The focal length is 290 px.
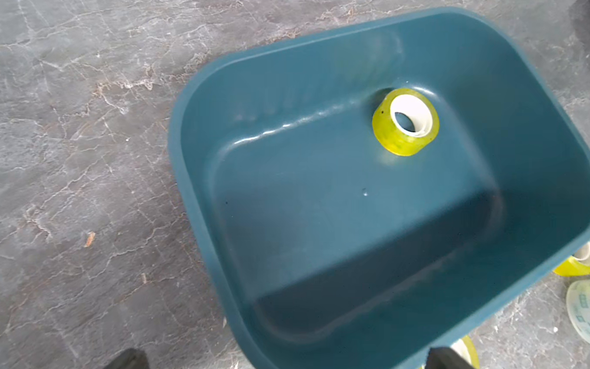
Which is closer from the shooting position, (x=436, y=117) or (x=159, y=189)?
(x=159, y=189)

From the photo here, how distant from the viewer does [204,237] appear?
0.401ft

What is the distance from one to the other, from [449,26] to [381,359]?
0.699 feet

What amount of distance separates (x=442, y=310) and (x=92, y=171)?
22.2 cm

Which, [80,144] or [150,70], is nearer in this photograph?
[80,144]

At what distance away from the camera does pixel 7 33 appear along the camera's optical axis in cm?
19.9

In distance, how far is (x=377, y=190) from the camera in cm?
22.3

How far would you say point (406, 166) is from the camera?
0.237m

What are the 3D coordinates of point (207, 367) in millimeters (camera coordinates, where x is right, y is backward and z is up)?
(-50, -160, -99)

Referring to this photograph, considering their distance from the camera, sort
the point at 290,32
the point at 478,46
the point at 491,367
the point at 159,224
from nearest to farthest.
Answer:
the point at 159,224 → the point at 491,367 → the point at 478,46 → the point at 290,32

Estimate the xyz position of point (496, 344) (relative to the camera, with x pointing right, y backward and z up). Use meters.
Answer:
(0.143, -0.208, -0.107)

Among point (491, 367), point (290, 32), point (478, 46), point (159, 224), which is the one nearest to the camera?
point (159, 224)

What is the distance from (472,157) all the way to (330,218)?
0.141m

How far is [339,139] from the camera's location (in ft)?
0.754

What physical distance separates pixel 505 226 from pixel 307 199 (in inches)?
6.15

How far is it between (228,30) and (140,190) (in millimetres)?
144

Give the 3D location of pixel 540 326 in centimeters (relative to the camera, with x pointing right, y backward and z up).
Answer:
(18.4, -22.2, -10.0)

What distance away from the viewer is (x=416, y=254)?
212 millimetres

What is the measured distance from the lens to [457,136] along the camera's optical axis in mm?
259

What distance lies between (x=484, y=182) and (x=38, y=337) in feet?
1.053

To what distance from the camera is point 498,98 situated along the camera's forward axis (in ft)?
0.767

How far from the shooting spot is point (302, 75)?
0.631 ft

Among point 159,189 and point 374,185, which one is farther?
point 374,185
